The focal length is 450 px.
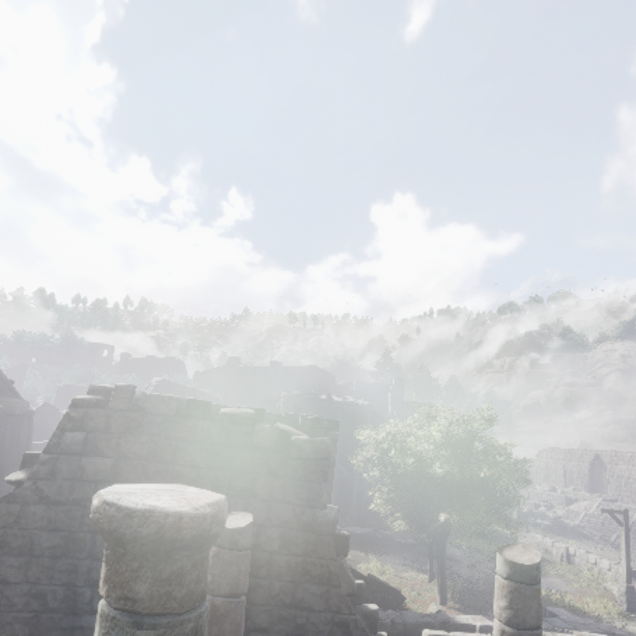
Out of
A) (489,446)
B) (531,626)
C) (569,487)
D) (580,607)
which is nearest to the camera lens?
(531,626)

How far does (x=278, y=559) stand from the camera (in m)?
7.43

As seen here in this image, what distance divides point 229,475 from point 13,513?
361 cm

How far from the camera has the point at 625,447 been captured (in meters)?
77.3

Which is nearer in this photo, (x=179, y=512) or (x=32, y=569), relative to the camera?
(x=179, y=512)

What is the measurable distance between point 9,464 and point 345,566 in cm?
2136

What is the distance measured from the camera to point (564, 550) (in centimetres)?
2879

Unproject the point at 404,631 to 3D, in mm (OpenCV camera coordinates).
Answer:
(2703, 9904, 13326)

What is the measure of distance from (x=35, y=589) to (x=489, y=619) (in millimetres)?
13817

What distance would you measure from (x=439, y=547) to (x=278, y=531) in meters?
14.1

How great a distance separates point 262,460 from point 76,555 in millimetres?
3409

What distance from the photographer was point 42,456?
7545 millimetres

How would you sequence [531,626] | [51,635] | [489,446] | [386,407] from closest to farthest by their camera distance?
[531,626]
[51,635]
[489,446]
[386,407]

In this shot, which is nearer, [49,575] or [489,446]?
[49,575]

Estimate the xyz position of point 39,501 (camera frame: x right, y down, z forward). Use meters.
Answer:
(-4.72, 3.17, 7.35)

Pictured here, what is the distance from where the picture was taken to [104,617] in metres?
1.85

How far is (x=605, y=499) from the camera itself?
1658 inches

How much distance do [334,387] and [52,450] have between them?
42.8 m

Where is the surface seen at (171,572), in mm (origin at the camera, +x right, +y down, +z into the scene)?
(-644, 1130, 1879)

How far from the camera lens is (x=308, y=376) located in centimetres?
4965

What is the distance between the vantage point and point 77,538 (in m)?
7.24

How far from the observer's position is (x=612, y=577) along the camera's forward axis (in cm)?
2501

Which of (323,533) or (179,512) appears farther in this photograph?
(323,533)
